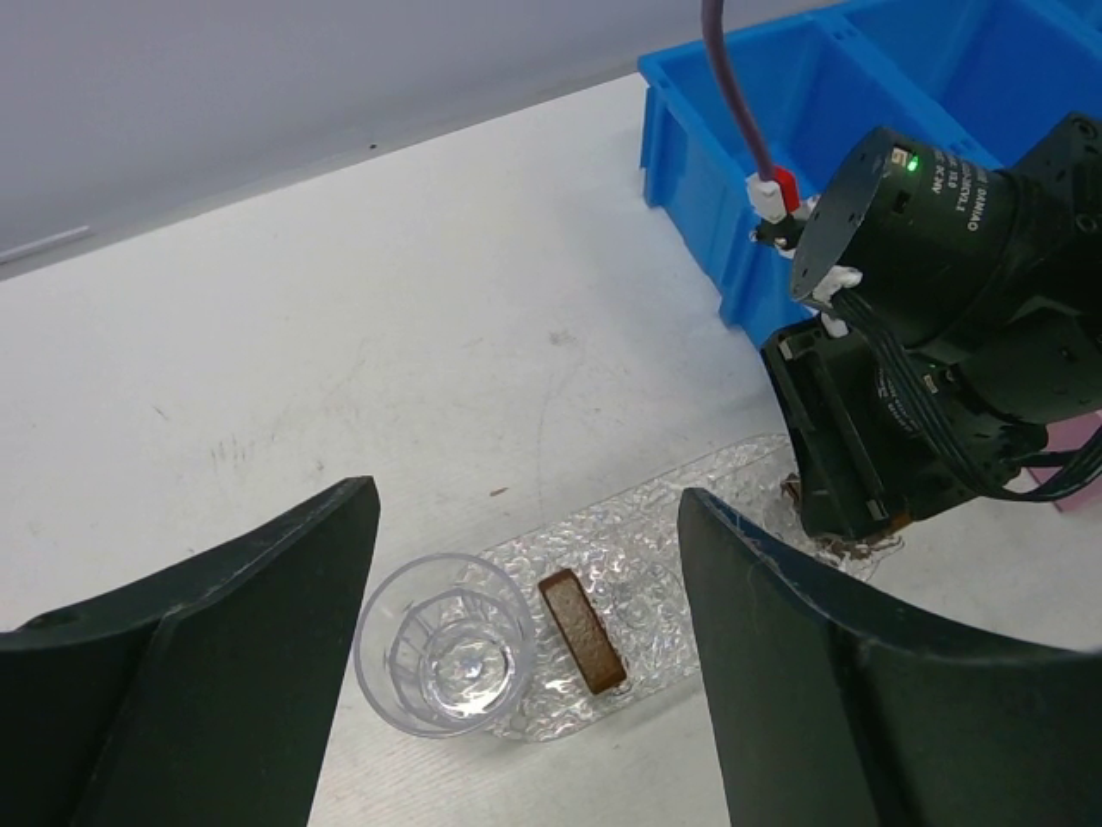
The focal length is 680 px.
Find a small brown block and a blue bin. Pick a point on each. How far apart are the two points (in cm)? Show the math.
Small brown block: at (579, 624), depth ≈ 31.5 cm
Blue bin: at (970, 76), depth ≈ 56.4 cm
Gap in the image plane ≈ 51.5 cm
Depth gap = 56.4 - 31.5 = 24.9 cm
Distance = √(gap in the image plane² + depth gap²) = √(51.5² + 24.9²) = 57.2 cm
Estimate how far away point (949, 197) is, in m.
0.18
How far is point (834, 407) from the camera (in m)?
0.29
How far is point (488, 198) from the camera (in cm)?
57.7
